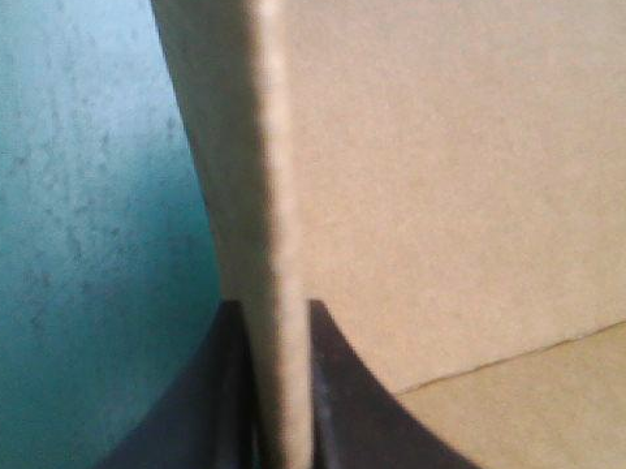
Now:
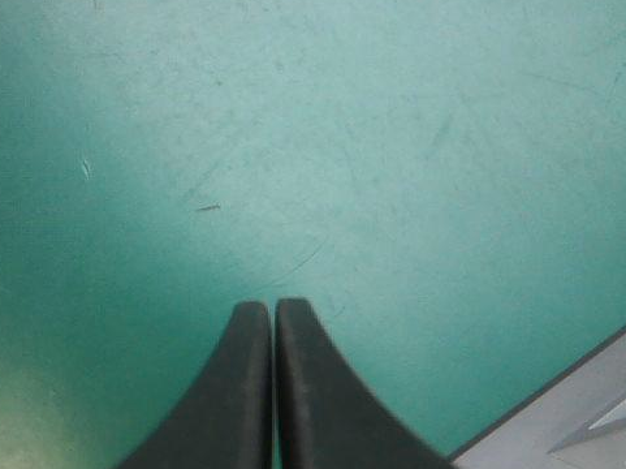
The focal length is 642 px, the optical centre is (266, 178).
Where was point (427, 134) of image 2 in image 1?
out of view
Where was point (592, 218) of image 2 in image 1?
out of view
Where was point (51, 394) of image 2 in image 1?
out of view
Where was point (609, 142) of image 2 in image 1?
out of view
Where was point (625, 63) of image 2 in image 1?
out of view
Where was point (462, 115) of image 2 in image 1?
out of view
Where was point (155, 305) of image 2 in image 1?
out of view
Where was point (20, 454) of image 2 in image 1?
out of view
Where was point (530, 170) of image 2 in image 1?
out of view
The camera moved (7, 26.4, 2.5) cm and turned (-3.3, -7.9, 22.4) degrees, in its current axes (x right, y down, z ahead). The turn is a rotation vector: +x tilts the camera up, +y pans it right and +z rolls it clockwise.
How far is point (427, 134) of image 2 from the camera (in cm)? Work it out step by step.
Match in image 1: out of view, so can't triangulate
Depth by eye: about 26.6 cm
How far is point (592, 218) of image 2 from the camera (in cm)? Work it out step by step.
Match in image 1: out of view, so can't triangulate
Depth by eye: about 26.3 cm
